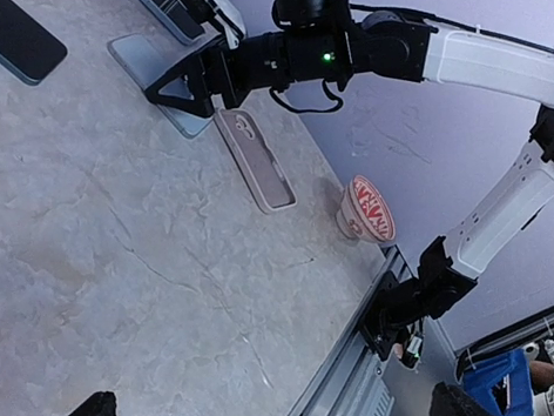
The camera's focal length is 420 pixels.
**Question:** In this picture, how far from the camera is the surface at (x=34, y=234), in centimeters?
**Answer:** The depth is 25.3 cm.

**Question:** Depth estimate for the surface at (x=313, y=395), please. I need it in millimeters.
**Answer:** Around 395 mm.

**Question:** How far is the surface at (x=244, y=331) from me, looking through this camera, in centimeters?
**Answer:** The camera is 36.9 cm from the surface at (x=244, y=331).

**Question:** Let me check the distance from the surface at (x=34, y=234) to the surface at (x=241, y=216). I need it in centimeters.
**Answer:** 23.8 cm or so.

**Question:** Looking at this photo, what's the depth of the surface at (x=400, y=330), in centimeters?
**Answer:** 60.0 cm from the camera.

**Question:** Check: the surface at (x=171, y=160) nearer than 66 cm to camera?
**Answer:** yes

